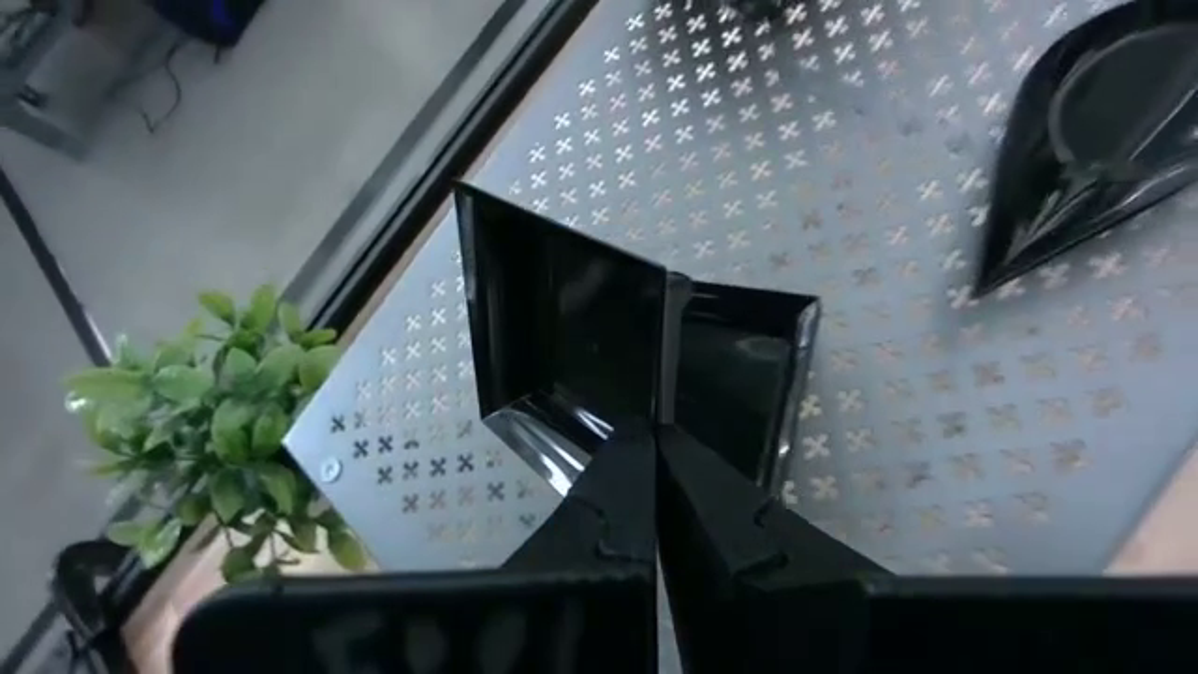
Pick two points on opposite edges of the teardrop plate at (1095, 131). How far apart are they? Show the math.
Real size ≈ 4.8 cm
Edge pixels: (1039, 59), (1123, 220)
Size in the image = √((1123 − 1039)² + (220 − 59)²) = 182 px
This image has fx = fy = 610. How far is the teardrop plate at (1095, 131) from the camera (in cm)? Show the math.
Depth = focal length × real size / size in the image = 610 × 4.8 / 182 = 16.1 cm
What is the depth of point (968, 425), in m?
0.156
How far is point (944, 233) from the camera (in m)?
0.171
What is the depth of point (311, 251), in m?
1.625
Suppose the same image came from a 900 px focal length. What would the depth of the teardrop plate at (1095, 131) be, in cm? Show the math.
Depth = focal length × real size / size in the image = 900 × 4.8 / 182 = 23.7 cm
